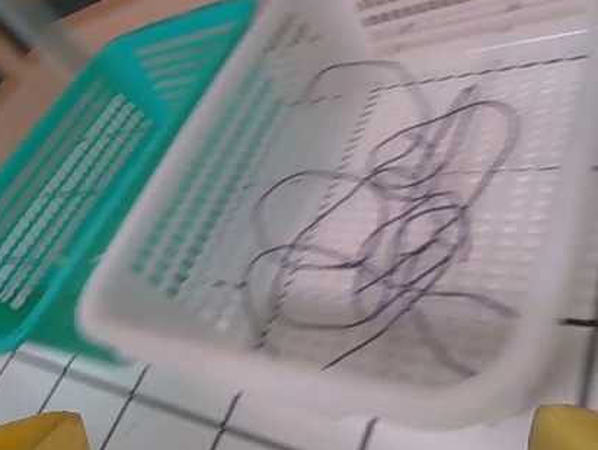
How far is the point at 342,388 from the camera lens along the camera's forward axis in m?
0.203

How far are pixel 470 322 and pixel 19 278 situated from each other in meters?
0.456

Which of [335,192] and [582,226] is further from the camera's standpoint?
[335,192]

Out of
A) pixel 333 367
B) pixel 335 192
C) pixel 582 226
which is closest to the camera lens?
pixel 582 226

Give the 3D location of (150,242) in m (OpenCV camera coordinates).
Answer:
(-0.093, 0.011, 0.361)

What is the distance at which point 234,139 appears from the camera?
415 millimetres

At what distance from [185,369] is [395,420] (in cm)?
10.7

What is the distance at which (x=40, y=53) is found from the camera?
0.859 meters

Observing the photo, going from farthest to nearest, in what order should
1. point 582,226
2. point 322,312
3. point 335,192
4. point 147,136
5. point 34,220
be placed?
point 147,136 > point 34,220 > point 335,192 > point 322,312 > point 582,226

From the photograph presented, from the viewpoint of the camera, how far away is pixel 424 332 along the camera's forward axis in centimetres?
31.8

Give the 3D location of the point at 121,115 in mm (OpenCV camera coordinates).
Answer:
(-201, -123, 648)

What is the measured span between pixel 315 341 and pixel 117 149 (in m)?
0.390

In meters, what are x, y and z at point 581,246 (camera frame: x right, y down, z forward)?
(0.147, 0.011, 0.299)

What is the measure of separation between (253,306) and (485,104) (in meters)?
0.215

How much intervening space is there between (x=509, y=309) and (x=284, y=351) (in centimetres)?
14.0

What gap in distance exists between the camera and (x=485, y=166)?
369mm

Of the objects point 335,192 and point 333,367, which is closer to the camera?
point 333,367

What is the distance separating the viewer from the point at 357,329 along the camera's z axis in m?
0.344

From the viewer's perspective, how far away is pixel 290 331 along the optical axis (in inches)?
14.63

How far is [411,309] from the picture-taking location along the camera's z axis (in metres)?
0.331

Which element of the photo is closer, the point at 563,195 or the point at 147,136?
the point at 563,195

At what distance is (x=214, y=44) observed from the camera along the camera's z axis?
0.550 meters

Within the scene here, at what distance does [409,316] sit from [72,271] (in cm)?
21.4
